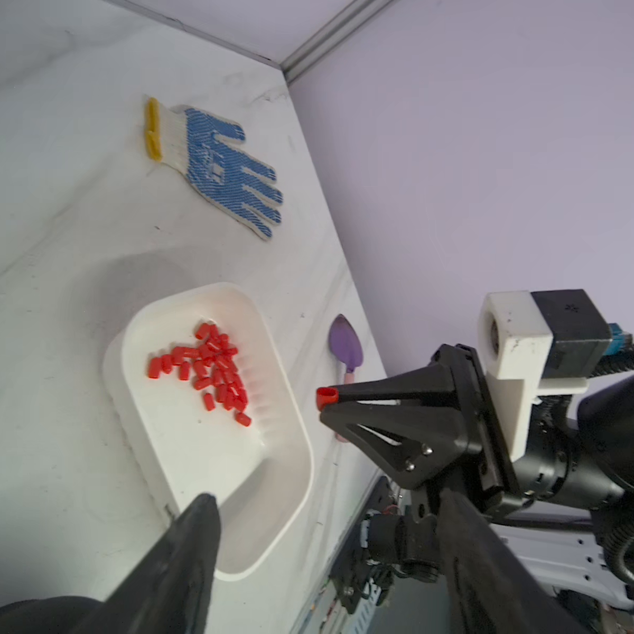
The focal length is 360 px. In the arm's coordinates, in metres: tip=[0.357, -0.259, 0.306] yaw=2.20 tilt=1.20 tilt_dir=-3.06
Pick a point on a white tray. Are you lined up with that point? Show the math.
White tray: pixel (197, 452)
Where the gripper would land, going straight down: (5, 505)
Gap right in the picture ≈ 0.145 m
Gap up in the picture ≈ 0.046 m
Picture right, in the arm's axes = (cos(yaw), sin(yaw)) = (cos(2.20), sin(2.20)) = (-0.589, 0.808)
Picture up, in the arm's axes = (-sin(yaw), cos(yaw)) = (-0.808, -0.589)
Move = gap right × picture right + gap up × picture up = 0.145 × (-0.589, 0.808) + 0.046 × (-0.808, -0.589) = (-0.123, 0.090) m
New position = tip + move = (0.357, -0.259) + (-0.123, 0.090) = (0.234, -0.169) m
Distance to move = √((-0.123)² + 0.090²) = 0.152 m
Lined up (within 0.02 m)? 0.152 ≥ 0.02, so no
